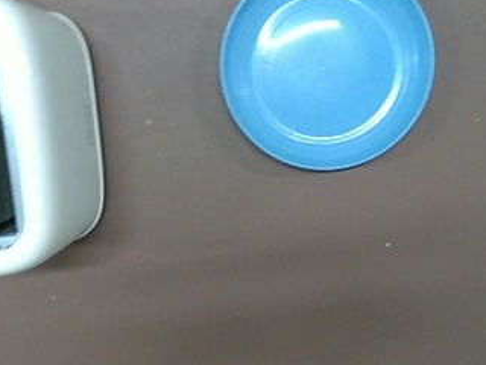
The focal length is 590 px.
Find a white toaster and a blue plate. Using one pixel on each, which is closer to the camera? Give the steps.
White toaster: pixel (52, 134), depth ≈ 46.0 cm
Blue plate: pixel (327, 61), depth ≈ 56.3 cm
Compare the depths: 46.0 < 56.3
Answer: white toaster
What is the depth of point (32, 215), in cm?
45.0
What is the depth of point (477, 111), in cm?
56.5
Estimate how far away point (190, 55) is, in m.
0.583
